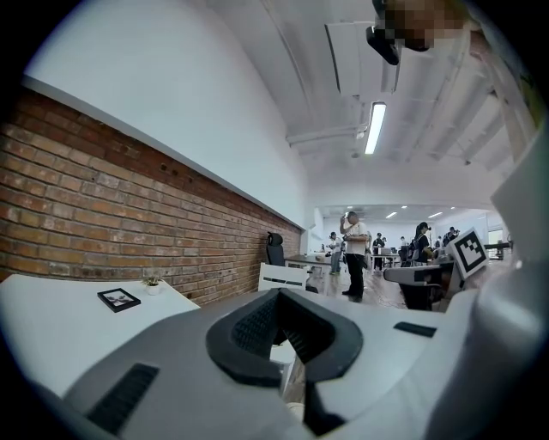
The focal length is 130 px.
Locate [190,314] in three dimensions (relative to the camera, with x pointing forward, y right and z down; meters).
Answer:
(0.061, -0.053, 0.057)

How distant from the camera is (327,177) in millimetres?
3379

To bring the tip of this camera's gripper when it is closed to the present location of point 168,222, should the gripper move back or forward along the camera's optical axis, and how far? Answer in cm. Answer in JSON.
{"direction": "forward", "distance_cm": 50.7}

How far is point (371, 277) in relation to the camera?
3462 millimetres

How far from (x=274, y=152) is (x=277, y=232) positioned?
1.16 m

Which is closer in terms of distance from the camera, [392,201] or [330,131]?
[330,131]

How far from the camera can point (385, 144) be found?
7.364 ft

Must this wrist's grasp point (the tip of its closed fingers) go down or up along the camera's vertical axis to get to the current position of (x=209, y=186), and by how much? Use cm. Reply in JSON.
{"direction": "up", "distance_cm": 31.5}

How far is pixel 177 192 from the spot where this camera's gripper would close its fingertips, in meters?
0.84

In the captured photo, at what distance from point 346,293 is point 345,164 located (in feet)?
10.58

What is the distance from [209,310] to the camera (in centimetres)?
7.0

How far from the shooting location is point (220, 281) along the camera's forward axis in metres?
0.96

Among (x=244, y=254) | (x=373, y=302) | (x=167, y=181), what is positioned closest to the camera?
(x=167, y=181)

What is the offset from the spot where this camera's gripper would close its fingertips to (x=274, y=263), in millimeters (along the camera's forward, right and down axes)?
(1289, -18, 413)

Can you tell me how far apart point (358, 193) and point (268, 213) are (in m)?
2.65

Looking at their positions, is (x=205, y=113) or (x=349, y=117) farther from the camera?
(x=349, y=117)

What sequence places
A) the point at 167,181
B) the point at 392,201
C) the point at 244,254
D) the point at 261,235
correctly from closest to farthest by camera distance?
the point at 167,181 < the point at 244,254 < the point at 261,235 < the point at 392,201

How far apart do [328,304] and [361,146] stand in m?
3.14

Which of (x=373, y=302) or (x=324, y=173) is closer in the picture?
(x=373, y=302)

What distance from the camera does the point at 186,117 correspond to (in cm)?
52.8

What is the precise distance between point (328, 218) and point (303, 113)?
381.1 centimetres

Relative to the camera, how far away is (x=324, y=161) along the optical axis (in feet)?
10.27

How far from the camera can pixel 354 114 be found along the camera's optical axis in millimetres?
1684

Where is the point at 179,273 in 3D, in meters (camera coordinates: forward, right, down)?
(0.657, -0.588, 0.321)

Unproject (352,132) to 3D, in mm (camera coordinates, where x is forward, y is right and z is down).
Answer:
(1628, 1195, -1389)

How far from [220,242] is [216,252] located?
0.08 meters

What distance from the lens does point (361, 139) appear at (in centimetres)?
196.5
